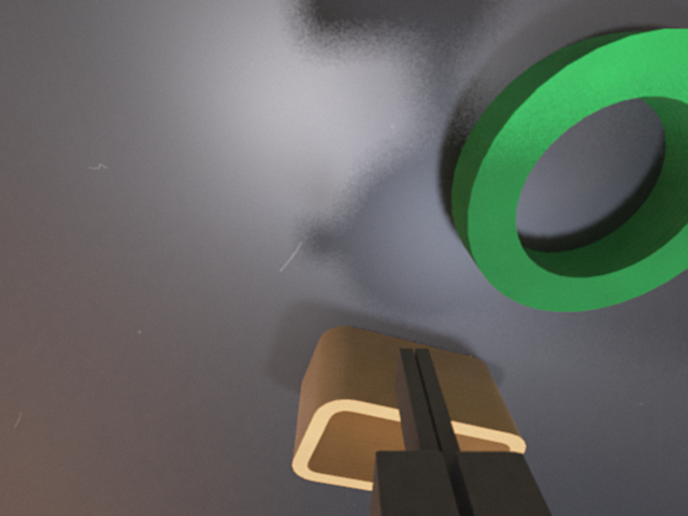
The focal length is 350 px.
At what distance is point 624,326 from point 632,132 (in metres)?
0.12

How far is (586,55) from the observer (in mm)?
115

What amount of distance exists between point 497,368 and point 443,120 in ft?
0.52

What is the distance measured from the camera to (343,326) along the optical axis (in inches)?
7.98

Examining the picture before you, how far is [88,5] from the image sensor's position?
126 millimetres

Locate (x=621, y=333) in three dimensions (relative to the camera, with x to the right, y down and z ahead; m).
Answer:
(0.167, 0.045, 0.209)

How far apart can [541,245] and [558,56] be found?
8.7cm

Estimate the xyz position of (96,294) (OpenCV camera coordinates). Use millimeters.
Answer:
(-135, 20, 189)

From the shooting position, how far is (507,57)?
0.448 feet

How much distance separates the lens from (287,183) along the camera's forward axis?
160 mm

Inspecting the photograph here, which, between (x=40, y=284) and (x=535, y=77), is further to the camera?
(x=40, y=284)

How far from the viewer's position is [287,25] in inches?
5.13

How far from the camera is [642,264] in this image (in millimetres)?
157

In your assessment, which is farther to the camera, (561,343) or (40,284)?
(561,343)

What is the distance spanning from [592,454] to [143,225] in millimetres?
351

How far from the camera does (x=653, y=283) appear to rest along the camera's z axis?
0.16 meters

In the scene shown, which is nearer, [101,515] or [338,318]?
[338,318]
